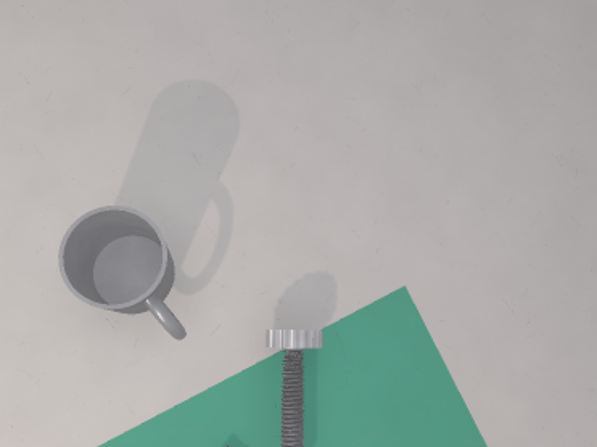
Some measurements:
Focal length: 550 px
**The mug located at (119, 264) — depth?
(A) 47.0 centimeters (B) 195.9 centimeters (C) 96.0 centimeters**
A

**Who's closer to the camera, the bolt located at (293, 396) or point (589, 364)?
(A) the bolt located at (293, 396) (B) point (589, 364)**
A

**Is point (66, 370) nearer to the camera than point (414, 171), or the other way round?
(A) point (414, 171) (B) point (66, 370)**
B

